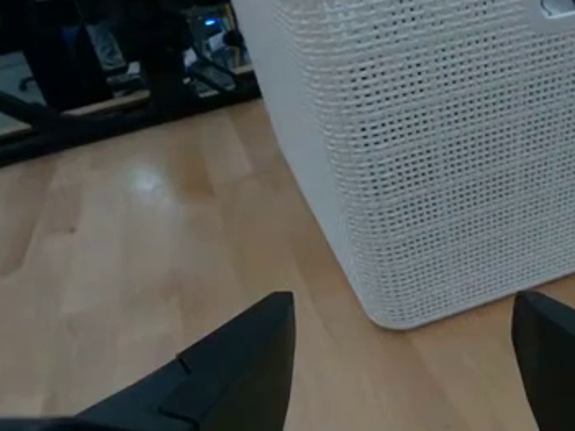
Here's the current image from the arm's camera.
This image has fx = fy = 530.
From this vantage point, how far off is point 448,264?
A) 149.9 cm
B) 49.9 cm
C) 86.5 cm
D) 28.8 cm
D
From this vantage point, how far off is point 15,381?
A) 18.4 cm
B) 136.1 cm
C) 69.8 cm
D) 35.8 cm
D
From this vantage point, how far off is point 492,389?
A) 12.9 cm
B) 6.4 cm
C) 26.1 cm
C
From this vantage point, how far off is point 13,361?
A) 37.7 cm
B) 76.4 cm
A
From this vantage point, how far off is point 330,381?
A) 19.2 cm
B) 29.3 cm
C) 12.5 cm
B
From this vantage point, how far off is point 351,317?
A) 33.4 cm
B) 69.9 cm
A
